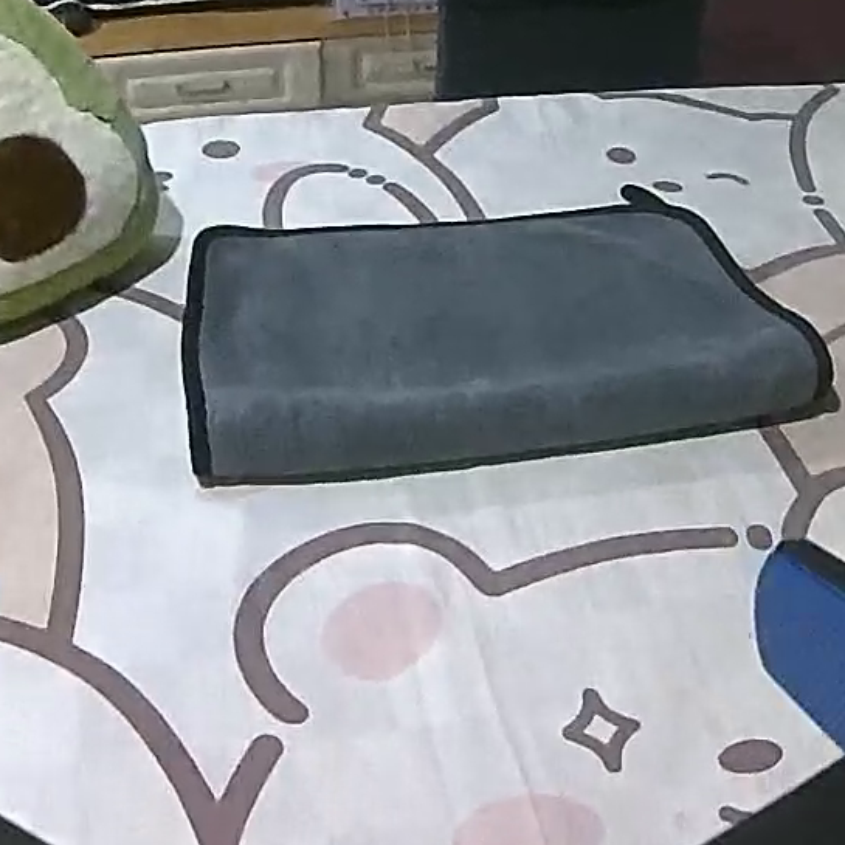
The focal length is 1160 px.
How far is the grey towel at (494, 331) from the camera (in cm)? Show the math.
Actual size ≈ 29.4 cm
Edges: (183, 362), (774, 305)
Size in pixels = √((774 - 183)² + (362 - 305)²) = 594 px
Depth = focal length · actual size / size in pixels = 1160 · 29.4 / 594 = 57.4 cm
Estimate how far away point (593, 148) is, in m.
0.75
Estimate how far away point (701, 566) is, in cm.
44.9
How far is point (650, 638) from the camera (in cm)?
41.8
